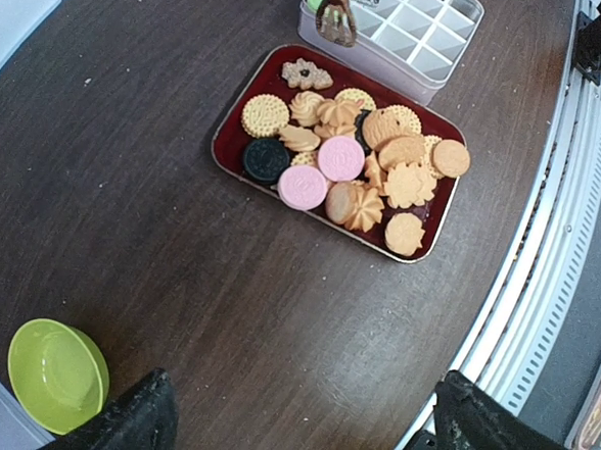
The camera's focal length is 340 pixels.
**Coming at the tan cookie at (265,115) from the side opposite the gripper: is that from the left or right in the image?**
left

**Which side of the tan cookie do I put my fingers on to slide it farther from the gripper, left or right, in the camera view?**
right

